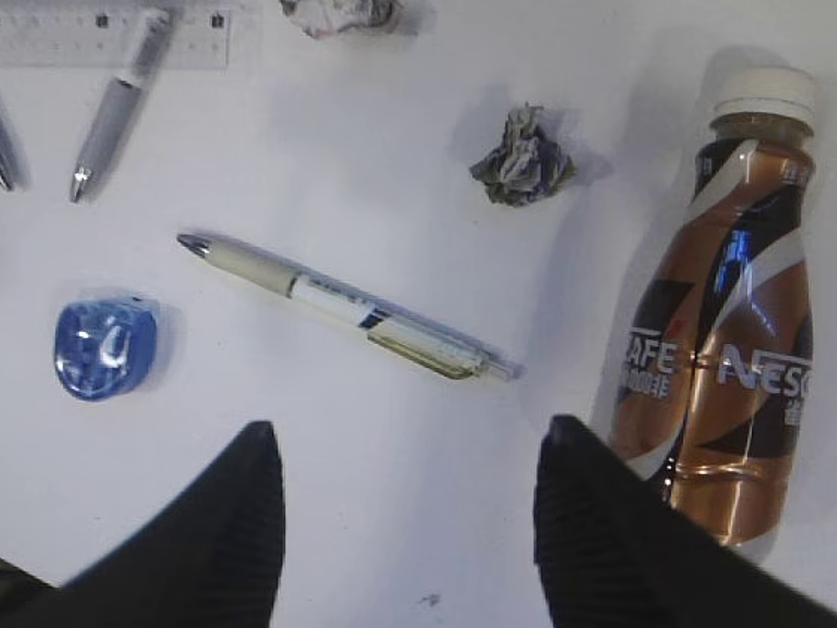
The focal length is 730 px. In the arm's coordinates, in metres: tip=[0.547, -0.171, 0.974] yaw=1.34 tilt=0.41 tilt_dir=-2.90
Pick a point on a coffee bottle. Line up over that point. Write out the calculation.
Coffee bottle: pixel (715, 380)
Spot straight below the gripper: (480, 318)
Gap right in the picture ≈ 0.078 m
Gap up in the picture ≈ -0.013 m
Picture right, in the arm's axes = (cos(yaw), sin(yaw)) = (cos(1.34), sin(1.34)) = (0.229, 0.973)
Picture up, in the arm's axes = (-sin(yaw), cos(yaw)) = (-0.973, 0.229)
Move = gap right × picture right + gap up × picture up = 0.078 × (0.229, 0.973) + (-0.013) × (-0.973, 0.229) = (0.031, 0.073) m
Target = tip + move = (0.547, -0.171) + (0.031, 0.073) = (0.578, -0.098) m
Distance to move = √(0.031² + 0.073²) = 0.079 m
Lined up to begin with (within 0.02 m)? 0.079 ≥ 0.02, so no
